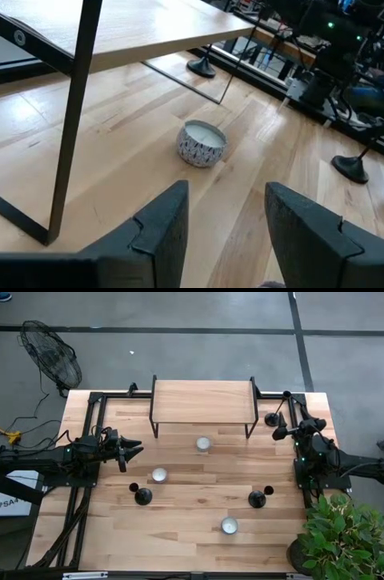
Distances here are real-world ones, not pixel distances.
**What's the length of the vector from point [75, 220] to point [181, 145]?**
15.4 centimetres

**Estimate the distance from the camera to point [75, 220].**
24.1 centimetres

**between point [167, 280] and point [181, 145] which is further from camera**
point [181, 145]

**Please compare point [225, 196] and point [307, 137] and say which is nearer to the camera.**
point [225, 196]

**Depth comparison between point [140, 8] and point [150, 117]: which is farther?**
point [150, 117]

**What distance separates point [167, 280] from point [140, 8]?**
26.0 centimetres

